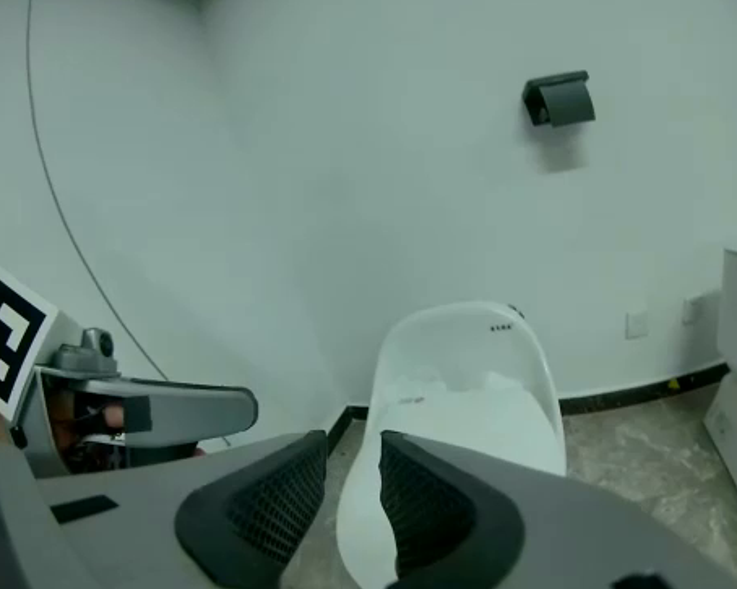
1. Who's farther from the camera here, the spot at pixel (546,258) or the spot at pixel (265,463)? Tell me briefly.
The spot at pixel (546,258) is the farther one.
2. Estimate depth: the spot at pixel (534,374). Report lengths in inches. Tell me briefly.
It's about 17.5 inches away.
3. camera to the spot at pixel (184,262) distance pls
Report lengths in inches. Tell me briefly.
Roughly 27.9 inches.
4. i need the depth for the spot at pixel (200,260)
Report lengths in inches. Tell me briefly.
Approximately 29.9 inches.
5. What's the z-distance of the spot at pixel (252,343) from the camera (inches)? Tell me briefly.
Estimated at 34.3 inches.
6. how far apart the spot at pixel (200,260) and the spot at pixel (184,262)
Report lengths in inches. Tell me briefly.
Somewhere around 2.4 inches.
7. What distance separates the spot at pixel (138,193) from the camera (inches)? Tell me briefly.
23.3 inches, roughly.
